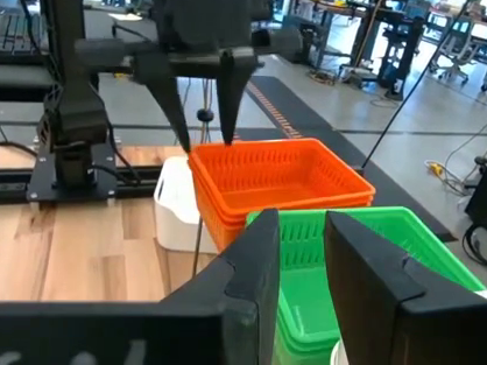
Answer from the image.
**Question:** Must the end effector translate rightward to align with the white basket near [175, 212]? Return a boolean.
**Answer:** false

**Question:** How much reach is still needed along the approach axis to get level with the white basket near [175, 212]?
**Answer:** 354 millimeters more.

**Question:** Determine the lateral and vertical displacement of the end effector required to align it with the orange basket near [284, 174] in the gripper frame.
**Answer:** Move the gripper 4 millimeters to the right and 113 millimeters down.

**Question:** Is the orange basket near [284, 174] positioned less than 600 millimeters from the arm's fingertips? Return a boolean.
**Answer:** true

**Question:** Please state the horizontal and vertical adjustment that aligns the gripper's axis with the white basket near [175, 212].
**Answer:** Aligning the claw with the white basket near [175, 212] in the gripper's own frame takes 140 millimeters to the left and 191 millimeters down.

